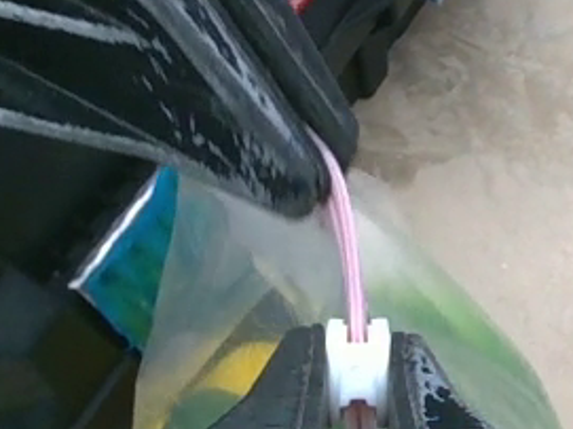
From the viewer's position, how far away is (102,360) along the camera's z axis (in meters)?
0.325

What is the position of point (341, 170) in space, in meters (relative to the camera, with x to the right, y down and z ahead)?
(0.009, -0.007, 0.143)

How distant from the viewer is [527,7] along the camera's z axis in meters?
0.516

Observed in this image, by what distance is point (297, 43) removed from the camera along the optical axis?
0.452ft

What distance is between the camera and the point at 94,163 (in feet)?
1.039

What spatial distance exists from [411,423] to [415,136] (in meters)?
0.397

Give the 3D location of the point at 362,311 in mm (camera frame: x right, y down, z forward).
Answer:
(12, 14, 138)

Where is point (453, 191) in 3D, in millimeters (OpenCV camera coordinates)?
(86, -12, 467)

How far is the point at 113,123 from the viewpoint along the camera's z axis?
0.492ft

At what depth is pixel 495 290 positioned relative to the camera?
437 millimetres

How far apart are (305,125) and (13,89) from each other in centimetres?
4.9

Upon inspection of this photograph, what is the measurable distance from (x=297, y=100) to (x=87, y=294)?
0.622 ft

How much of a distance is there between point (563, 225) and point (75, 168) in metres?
0.247

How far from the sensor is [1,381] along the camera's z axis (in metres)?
0.300

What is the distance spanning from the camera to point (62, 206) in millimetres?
311

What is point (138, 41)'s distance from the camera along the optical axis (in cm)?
13.5

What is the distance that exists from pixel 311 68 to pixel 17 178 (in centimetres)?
17.7
